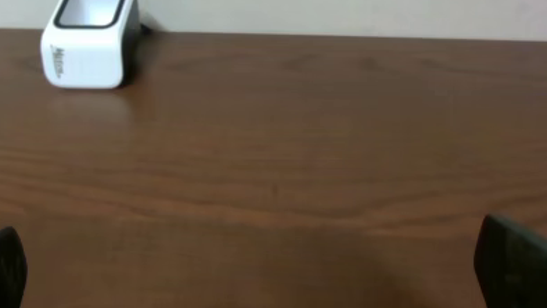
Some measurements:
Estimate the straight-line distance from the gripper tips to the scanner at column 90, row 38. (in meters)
0.403
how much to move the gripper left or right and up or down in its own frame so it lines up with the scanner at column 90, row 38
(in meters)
0.155 to the left / 0.061 down
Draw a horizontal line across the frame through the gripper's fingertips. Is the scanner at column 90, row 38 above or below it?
above
